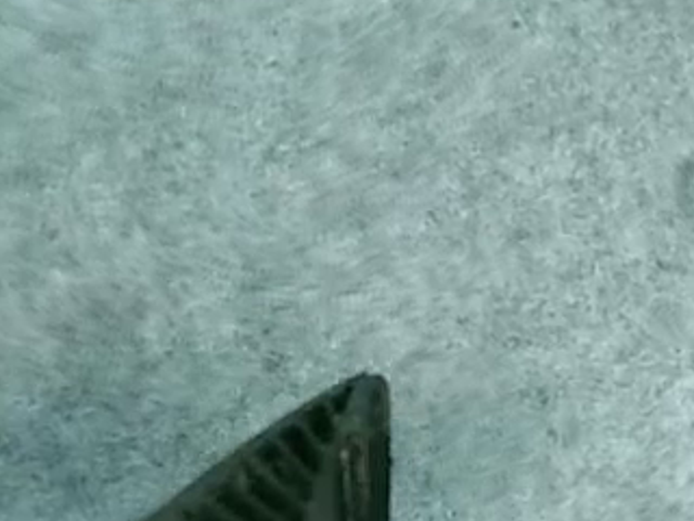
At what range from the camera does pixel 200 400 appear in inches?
7.13

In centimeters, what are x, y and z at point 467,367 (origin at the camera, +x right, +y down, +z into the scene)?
(2.2, 2.0, 17.9)

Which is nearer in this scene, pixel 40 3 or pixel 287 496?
pixel 287 496

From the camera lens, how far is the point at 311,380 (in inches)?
7.07

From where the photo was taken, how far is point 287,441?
11.2cm

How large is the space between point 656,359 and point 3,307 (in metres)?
0.12

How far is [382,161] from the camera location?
182mm

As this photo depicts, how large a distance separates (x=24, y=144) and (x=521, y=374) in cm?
9.9

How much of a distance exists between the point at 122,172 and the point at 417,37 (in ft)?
0.20

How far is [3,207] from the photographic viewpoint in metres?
0.18

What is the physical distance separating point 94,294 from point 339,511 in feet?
0.28

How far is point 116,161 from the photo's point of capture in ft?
0.60

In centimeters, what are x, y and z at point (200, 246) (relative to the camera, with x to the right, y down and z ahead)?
(-2.6, -0.3, 18.1)

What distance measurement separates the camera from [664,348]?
178mm

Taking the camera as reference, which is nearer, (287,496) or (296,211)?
(287,496)

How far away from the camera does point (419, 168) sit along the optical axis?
0.18m

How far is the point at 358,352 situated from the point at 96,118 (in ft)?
0.21

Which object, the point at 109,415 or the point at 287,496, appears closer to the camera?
the point at 287,496

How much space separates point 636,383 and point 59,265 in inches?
4.19

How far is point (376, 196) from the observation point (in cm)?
18.1

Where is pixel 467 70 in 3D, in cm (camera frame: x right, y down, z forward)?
(2.3, -3.6, 18.3)
